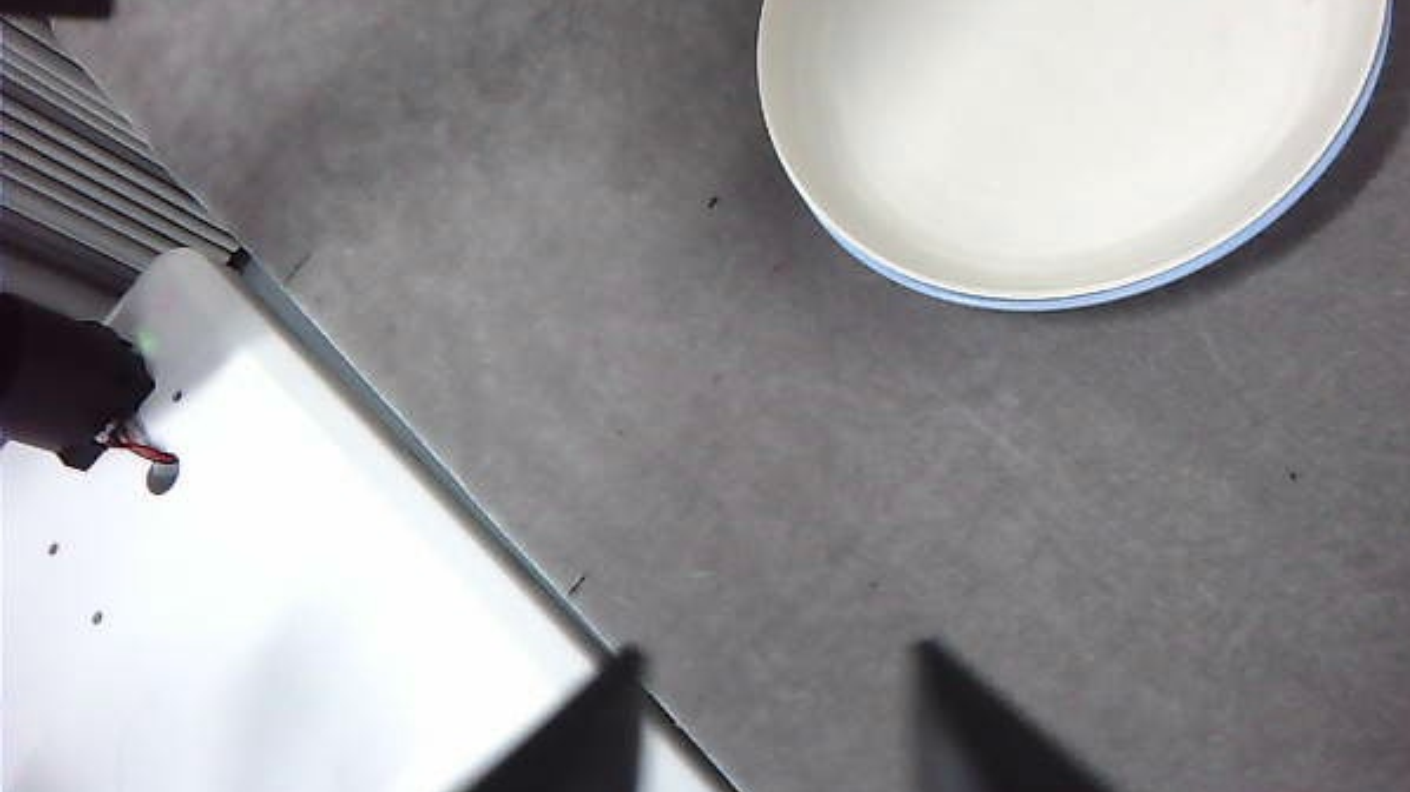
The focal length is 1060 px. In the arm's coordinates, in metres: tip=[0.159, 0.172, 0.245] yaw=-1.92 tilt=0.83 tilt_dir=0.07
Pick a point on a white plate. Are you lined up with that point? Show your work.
White plate: pixel (1050, 78)
Going straight down, the gripper lands at: (1075, 775)
Error right in the picture ≈ 0.015 m (measured in the arm's xy plane; from this camera angle, the point appears left of the landing spot)
Error up in the picture ≈ 0.232 m
Picture right, in the arm's axes = (cos(yaw), sin(yaw)) = (cos(-1.92), sin(-1.92)) = (-0.342, -0.940)
Picture up, in the arm's axes = (-sin(yaw), cos(yaw)) = (0.940, -0.342)
Move = error right × picture right + error up × picture up = 0.015 × (-0.342, -0.940) + 0.232 × (0.940, -0.342) = (0.213, -0.093) m
New position = tip + move = (0.159, 0.172) + (0.213, -0.093) = (0.372, 0.079) m
Length of the move = √(0.213² + (-0.093)²) = 0.232 m
Lined up (within 0.02 m)? 0.232 ≥ 0.02, so no
